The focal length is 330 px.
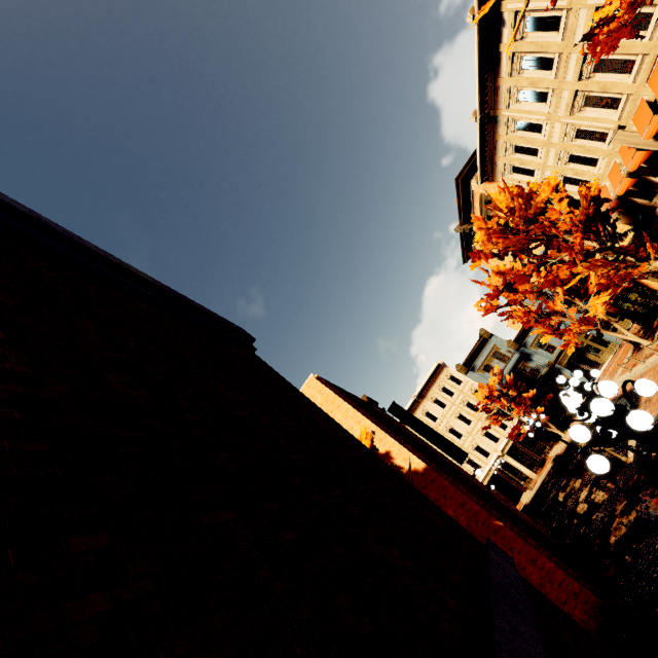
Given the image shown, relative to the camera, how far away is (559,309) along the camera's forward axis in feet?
76.6

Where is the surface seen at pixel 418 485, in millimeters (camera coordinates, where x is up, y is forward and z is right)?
(-5685, 11930, 3262)

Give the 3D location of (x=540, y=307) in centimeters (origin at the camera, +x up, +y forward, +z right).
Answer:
(146, 2278, 1463)

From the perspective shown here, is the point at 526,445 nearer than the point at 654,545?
No

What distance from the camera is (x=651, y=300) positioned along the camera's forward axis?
23.2 m

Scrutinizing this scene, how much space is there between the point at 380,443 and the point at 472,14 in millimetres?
18770

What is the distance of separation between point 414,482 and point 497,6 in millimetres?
19989

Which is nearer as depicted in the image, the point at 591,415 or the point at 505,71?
the point at 591,415

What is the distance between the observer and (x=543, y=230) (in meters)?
14.7

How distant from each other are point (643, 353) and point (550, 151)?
14.5 m

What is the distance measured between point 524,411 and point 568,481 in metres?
12.5

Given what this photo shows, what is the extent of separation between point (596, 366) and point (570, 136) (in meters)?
25.6

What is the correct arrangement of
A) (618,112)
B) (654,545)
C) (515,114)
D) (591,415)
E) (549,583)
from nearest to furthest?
(591,415), (654,545), (549,583), (618,112), (515,114)

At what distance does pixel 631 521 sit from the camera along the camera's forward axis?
33.6 ft

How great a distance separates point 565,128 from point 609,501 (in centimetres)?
1744

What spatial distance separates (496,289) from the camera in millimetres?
24016

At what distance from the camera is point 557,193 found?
46.4ft

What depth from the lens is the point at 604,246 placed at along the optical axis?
1445 centimetres

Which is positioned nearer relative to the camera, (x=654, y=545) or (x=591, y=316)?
(x=654, y=545)

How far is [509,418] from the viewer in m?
32.8

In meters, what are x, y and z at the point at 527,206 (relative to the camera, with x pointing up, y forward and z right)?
(5.63, 15.09, 9.12)

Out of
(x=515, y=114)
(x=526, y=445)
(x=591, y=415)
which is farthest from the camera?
(x=526, y=445)

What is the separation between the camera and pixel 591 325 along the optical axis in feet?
71.3
